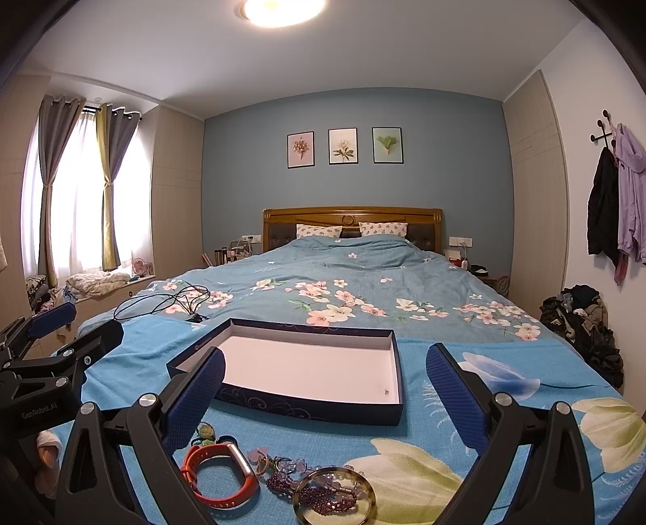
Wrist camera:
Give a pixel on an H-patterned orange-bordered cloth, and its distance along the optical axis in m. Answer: I don't see an H-patterned orange-bordered cloth.
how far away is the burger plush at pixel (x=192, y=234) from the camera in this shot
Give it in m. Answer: I'd need a view that shows the burger plush, and this one doesn't.
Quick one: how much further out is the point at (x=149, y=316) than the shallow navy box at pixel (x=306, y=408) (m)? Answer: 0.27 m.
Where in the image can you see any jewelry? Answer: (x=279, y=473)
